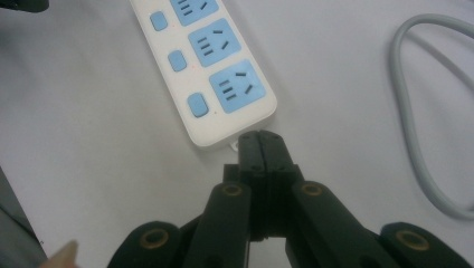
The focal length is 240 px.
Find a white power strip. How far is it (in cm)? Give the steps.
Location: (221, 92)
Edge pixels: (164, 79), (245, 42)
Size in pixels = sqrt((245 - 164)**2 + (79 - 42)**2) = 89 px
Physical size ~ 6.9 cm
Depth = focal length * physical size / size in pixels = 240 * 6.9 / 89 = 18.6 cm
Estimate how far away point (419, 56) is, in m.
0.20
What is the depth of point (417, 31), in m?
0.21
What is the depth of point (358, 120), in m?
0.20
